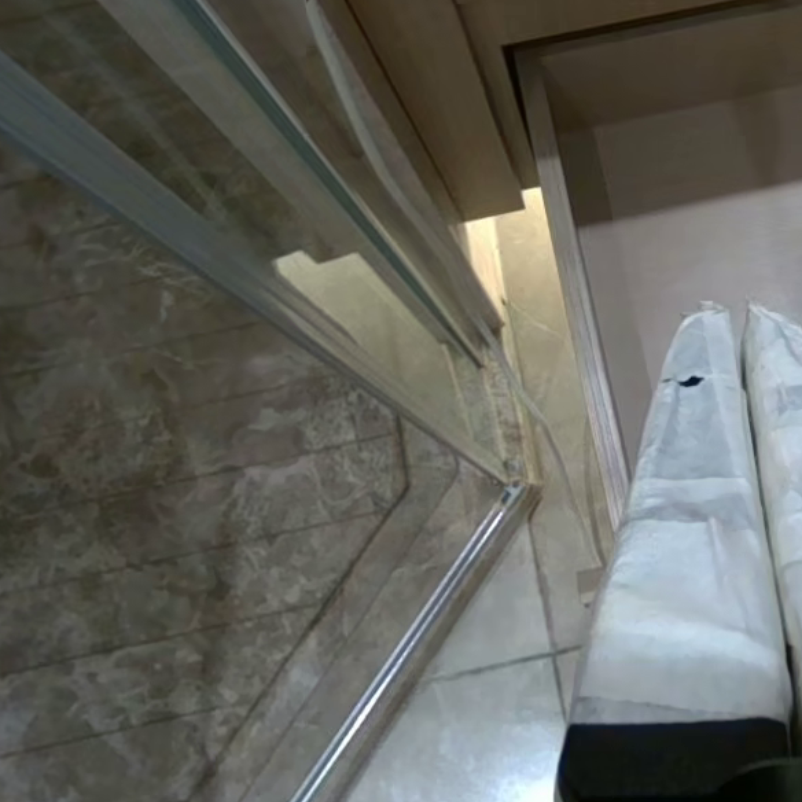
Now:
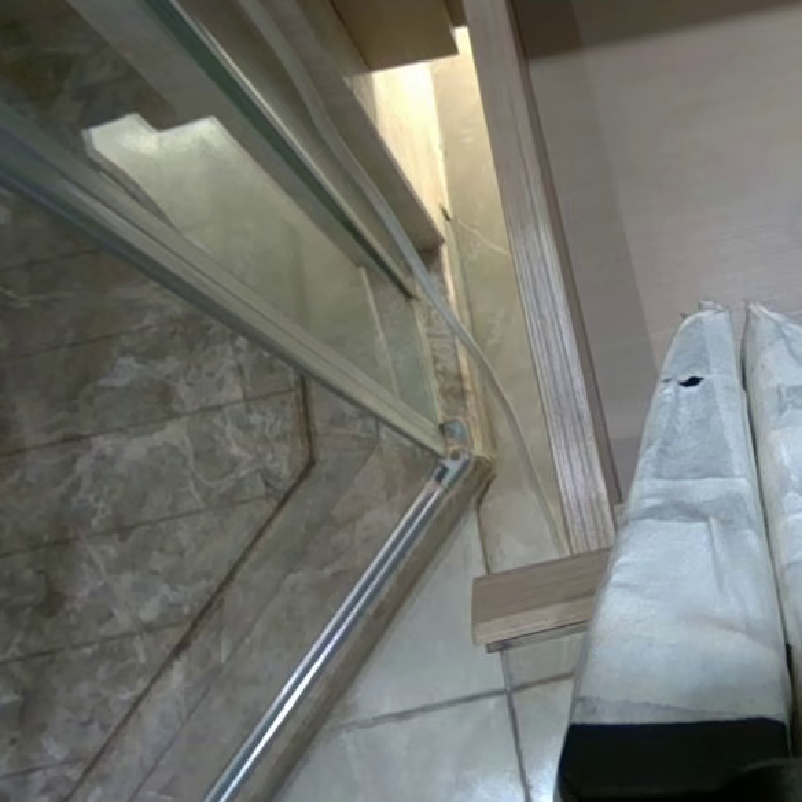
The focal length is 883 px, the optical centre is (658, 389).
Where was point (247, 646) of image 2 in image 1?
[365, 621]
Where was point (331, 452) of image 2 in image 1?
[421, 480]
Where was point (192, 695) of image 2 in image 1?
[326, 656]
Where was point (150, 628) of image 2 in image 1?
[293, 608]
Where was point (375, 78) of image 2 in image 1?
[467, 225]
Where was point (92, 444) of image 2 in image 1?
[245, 473]
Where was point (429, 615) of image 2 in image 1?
[493, 600]
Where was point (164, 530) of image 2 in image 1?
[300, 537]
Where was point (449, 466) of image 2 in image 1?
[511, 491]
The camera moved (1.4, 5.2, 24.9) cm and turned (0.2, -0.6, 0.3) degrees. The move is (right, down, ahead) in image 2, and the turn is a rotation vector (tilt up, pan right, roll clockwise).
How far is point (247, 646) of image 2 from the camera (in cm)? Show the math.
In image 1: (365, 621)
Lens distortion: small
Corrected for the turn = (365, 621) rotated by (-0.2, 0.6, -0.3) degrees = (376, 625)
Shift in x = 376 - 247 = 129 px
Pixels from centre = 376 - 658 = -282 px
Depth = (focal length × move right - pixels from centre × move ahead) / shift = (883 × 1.4 - (-282) × 24.9) / 129 = (1236.2 - (-7021.8)) / 129 = 8258 / 129 = 64.0 cm
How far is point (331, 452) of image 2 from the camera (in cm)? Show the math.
In image 1: (421, 480)
Lens distortion: small
Corrected for the turn = (421, 480) rotated by (-0.2, 0.6, -0.3) degrees = (431, 484)
Shift in x = 431 - 331 = 100 px
Pixels from centre = 431 - 658 = -227 px
Depth = (focal length × move right - pixels from centre × move ahead) / shift = (883 × 1.4 - (-227) × 24.9) / 100 = (1236.2 - (-5652.3)) / 100 = 6888.5 / 100 = 68.9 cm
